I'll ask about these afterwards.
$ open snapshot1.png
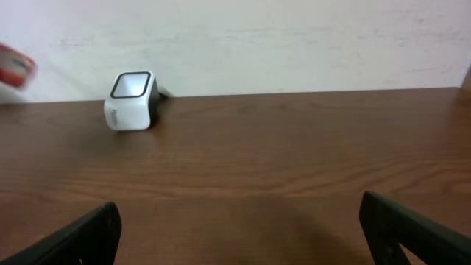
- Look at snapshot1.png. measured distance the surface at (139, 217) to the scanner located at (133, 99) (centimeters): 25
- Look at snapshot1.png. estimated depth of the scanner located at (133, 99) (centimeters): 46
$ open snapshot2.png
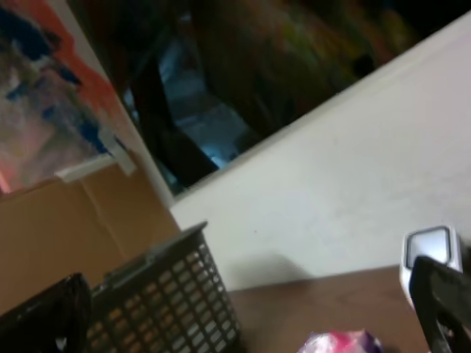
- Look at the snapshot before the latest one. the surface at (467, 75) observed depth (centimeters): 57
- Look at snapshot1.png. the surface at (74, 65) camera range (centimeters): 58
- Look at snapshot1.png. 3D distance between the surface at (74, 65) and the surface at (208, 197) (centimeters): 51
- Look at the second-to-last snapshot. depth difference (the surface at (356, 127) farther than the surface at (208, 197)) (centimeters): 13
